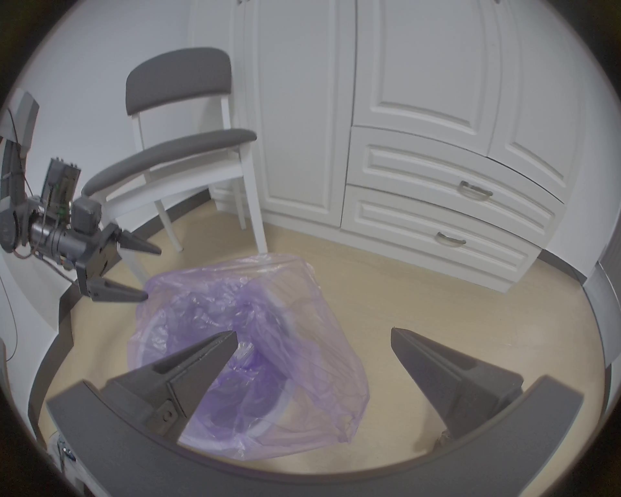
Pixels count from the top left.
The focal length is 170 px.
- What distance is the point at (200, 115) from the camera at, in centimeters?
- About 57.8 centimeters
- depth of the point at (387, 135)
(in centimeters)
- About 39.1 centimeters
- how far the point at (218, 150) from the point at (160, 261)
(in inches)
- About 26.1 inches
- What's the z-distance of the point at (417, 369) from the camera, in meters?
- About 0.061 meters
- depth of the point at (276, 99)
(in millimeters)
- About 446 millimeters
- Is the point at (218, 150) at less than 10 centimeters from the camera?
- No
